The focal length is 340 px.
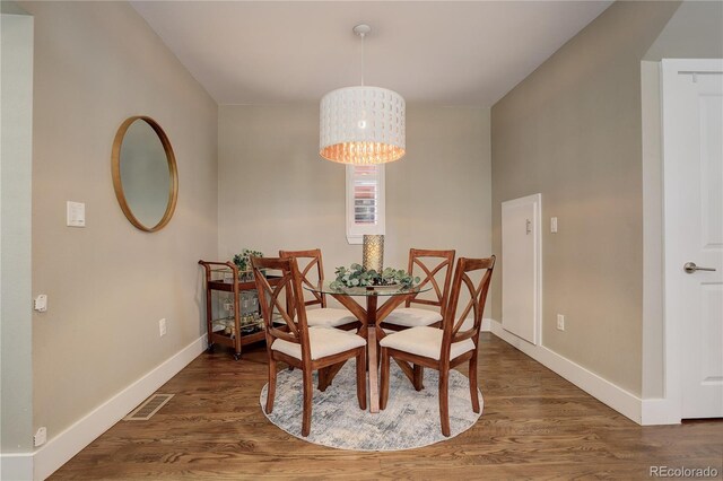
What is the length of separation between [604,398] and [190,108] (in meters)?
3.78

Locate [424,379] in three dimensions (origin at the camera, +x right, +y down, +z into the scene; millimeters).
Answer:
(464, 1031, 2539)

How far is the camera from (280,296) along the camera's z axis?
354cm

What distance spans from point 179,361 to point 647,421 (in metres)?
3.10

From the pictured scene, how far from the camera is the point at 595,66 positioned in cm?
224

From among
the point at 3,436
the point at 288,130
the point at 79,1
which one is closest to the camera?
the point at 3,436

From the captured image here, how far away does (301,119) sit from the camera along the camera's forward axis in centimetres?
370

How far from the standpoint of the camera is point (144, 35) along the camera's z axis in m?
2.27

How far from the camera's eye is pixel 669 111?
1.87 m

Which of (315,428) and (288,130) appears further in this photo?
(288,130)

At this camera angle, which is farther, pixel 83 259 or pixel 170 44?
pixel 170 44

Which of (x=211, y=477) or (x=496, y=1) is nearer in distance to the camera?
(x=211, y=477)

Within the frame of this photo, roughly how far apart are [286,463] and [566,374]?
6.76 ft

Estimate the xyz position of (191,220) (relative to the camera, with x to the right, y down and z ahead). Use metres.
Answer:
(-1.48, -0.17, 2.98)

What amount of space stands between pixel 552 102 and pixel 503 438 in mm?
2430

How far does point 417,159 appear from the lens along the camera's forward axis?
3.77 meters

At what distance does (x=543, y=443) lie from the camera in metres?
1.74

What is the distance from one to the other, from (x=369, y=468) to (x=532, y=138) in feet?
9.15

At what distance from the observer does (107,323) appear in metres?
1.91

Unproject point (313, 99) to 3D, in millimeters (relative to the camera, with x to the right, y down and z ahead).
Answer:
(-495, -1449, 3539)

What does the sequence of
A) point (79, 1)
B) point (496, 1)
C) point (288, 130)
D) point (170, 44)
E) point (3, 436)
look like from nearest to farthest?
point (3, 436), point (79, 1), point (496, 1), point (170, 44), point (288, 130)

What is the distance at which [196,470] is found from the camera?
1.54 m

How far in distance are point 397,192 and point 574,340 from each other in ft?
6.96
